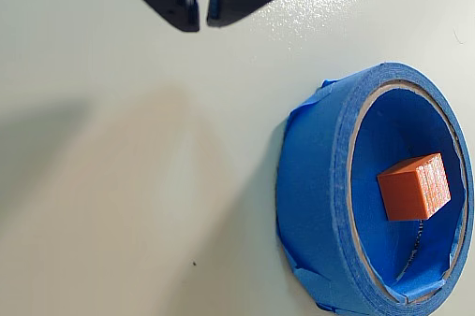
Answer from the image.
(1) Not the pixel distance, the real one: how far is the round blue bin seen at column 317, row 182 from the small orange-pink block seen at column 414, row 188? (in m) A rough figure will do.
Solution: 0.03 metres
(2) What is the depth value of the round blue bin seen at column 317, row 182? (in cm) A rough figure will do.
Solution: 16 centimetres
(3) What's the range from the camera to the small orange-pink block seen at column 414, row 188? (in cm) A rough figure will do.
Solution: 18 centimetres
